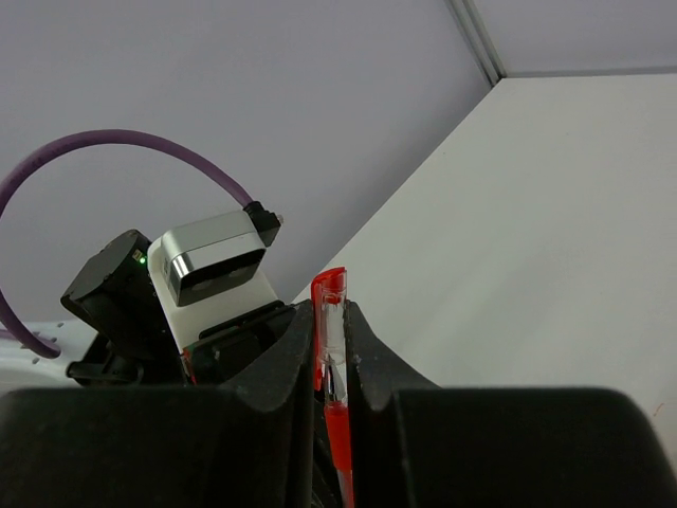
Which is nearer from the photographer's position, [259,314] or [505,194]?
[259,314]

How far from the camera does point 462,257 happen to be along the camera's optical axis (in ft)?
1.85

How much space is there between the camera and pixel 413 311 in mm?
558

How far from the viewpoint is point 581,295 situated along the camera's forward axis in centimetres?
42.8

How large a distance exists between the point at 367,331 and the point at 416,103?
2.484 feet

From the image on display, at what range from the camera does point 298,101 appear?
697 millimetres

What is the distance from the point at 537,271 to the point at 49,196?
2.200 ft

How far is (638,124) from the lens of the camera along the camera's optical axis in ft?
1.71

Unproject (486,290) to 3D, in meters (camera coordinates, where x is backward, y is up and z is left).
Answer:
(-0.505, -0.044, -0.183)

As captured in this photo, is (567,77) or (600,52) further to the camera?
(567,77)

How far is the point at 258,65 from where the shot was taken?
2.136 feet

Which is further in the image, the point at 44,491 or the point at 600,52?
the point at 600,52

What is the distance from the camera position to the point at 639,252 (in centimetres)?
41.8

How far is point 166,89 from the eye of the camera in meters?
0.61

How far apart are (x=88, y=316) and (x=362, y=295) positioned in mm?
433

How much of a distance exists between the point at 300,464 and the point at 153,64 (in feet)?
2.15

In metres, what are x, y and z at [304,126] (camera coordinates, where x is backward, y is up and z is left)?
(-0.715, 0.222, 0.056)
